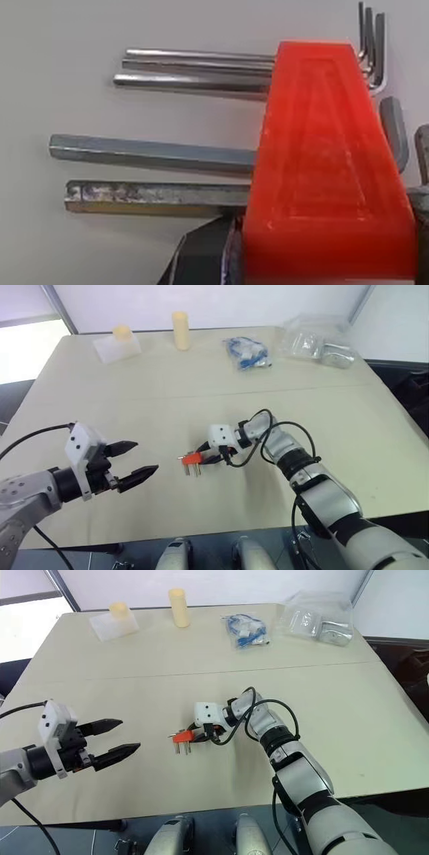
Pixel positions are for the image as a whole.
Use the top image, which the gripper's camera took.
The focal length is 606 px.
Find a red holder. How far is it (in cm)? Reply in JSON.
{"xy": [327, 165], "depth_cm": 9.7}
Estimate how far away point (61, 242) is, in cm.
10.9
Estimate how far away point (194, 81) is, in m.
0.127
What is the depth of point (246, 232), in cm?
9.0
